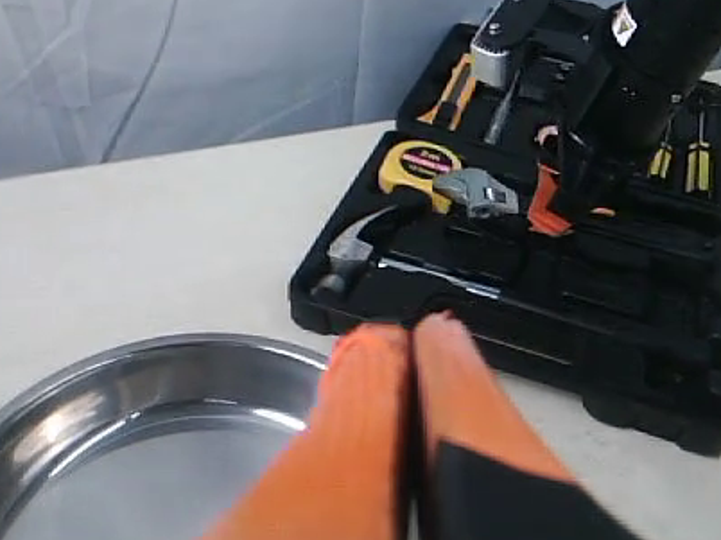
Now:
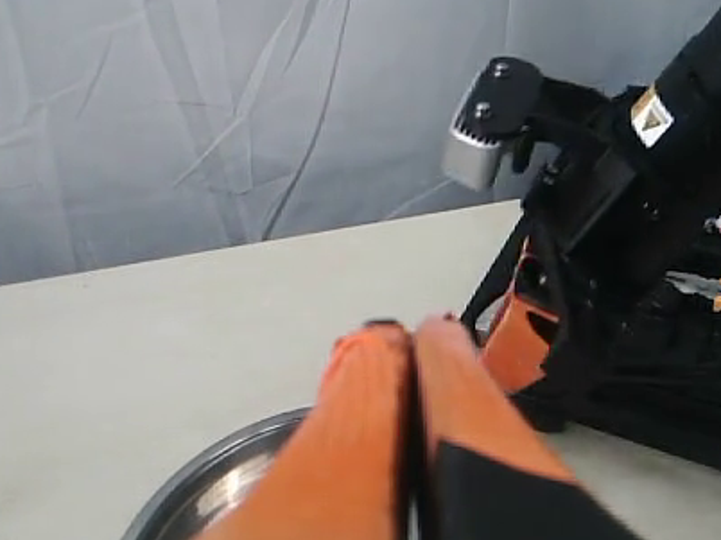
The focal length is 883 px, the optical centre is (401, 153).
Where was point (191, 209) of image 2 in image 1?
[19, 125]
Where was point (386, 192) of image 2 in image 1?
[239, 111]
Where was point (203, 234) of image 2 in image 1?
[35, 152]
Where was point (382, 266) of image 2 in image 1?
[233, 189]
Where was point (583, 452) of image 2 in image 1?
hidden
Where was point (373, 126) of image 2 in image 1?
[226, 40]
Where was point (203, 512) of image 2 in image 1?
[21, 459]
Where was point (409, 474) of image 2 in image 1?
on the gripper
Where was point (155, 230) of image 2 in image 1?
out of view
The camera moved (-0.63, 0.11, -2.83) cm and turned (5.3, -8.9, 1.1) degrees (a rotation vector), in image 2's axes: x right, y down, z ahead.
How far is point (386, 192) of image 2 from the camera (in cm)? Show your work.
Match in image 1: (239, 111)
Lens distortion: small
Without the rotation = (239, 111) rotated by (-5.3, 8.9, -1.1) degrees = (378, 195)
Parallax in x = 378 - 386 = -8 px, too small to triangulate
Depth by eye: about 89.8 cm
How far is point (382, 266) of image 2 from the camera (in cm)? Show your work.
Match in image 1: (233, 189)
Lens distortion: small
Without the rotation = (233, 189) rotated by (-5.3, 8.9, -1.1) degrees = (373, 272)
Parallax in x = 373 - 382 = -9 px, too small to triangulate
Depth by eye: about 69.8 cm
